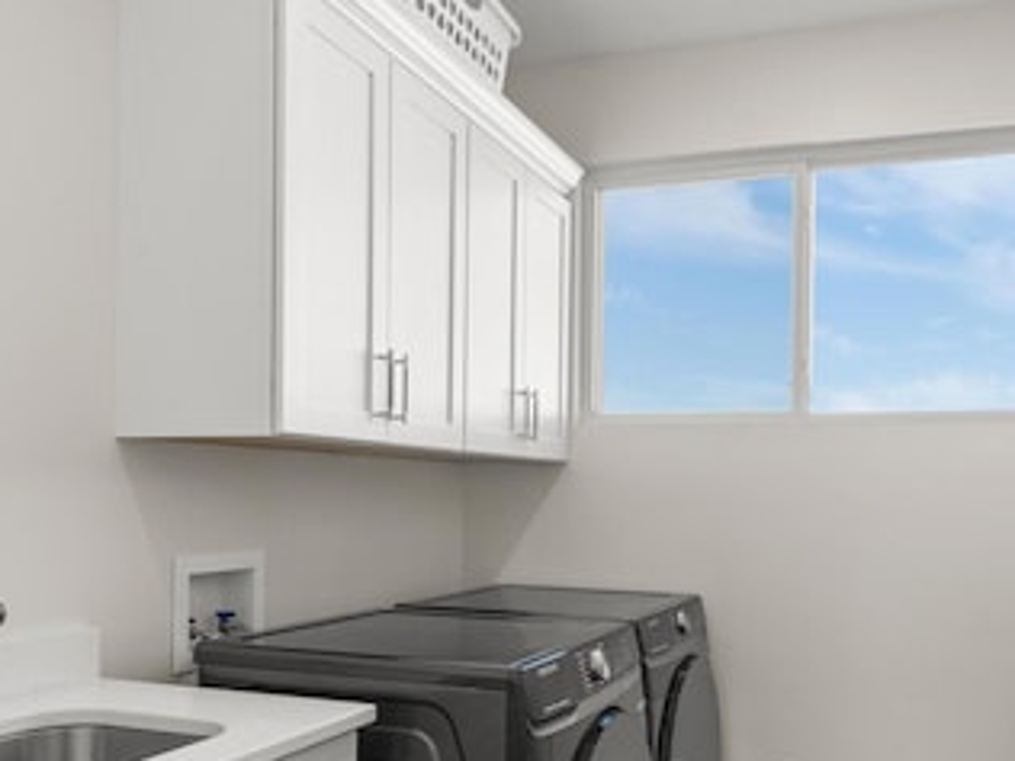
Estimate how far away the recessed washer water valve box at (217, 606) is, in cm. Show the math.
Endpoints: (188, 554), (188, 674)
Actual size ~ 26.4 cm
Apparent size = 674 - 554 = 120 px
Focal length ~ 1020 px
Distance from the camera = focal length * actual size / apparent size = 1020 * 26.4 / 120 = 224.4 cm
